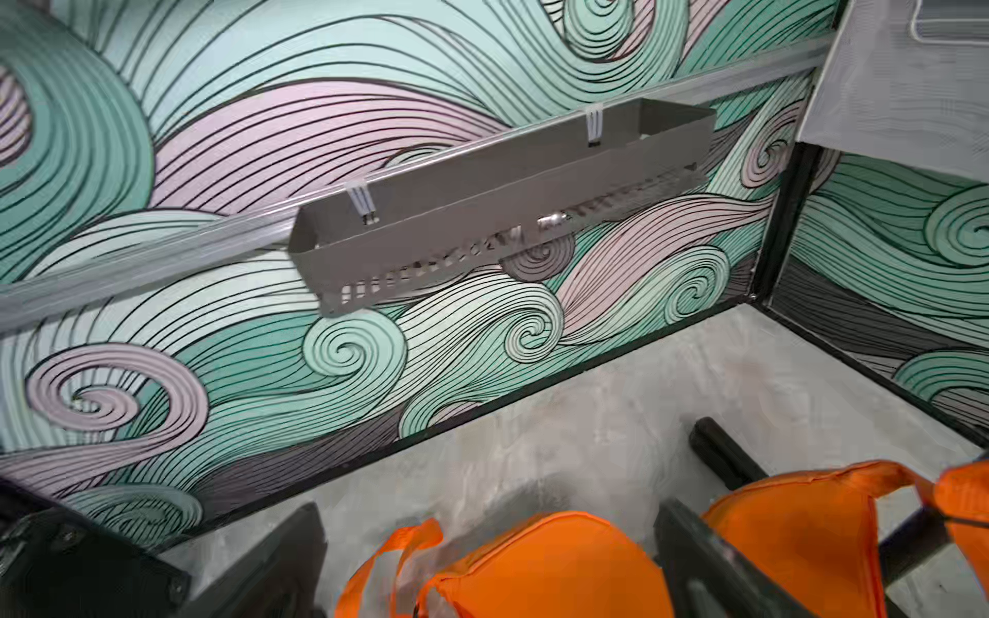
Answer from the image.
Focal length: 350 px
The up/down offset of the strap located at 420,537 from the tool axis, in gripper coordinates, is 14.1 inches down.
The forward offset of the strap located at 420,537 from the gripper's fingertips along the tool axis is 8.6 inches.
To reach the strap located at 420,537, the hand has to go left.
